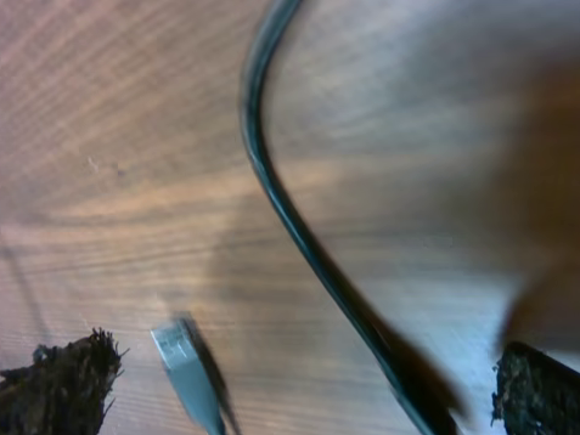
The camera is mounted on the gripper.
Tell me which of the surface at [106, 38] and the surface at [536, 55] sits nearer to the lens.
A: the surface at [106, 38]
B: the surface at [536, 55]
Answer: B
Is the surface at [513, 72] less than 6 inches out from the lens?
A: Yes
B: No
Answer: A
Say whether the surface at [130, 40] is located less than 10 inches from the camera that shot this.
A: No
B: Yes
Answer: B
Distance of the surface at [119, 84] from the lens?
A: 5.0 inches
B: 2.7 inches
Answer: A
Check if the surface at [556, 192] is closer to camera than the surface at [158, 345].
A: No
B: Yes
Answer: B
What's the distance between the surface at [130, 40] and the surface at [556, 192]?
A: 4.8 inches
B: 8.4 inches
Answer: A
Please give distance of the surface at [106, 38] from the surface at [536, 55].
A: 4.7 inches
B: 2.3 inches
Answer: A
